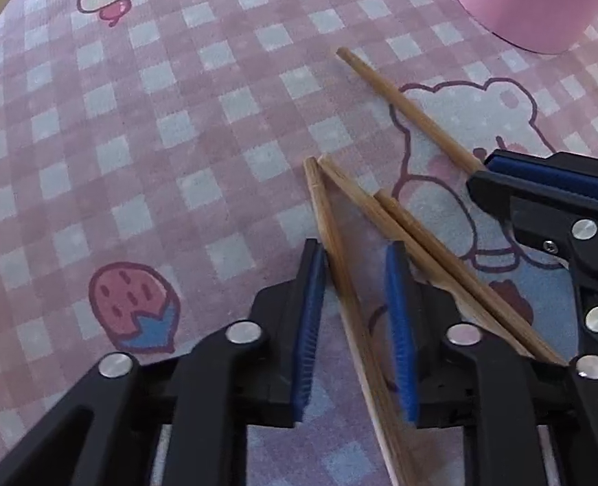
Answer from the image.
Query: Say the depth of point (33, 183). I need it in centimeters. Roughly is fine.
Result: 13 centimeters.
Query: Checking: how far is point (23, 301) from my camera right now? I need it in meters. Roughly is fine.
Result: 0.12 meters.
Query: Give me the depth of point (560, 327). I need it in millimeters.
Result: 128 millimeters.
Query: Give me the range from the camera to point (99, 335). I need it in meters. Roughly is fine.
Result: 0.12 meters.
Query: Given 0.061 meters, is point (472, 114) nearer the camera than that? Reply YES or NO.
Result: NO.
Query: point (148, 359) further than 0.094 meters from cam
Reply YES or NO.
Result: YES.
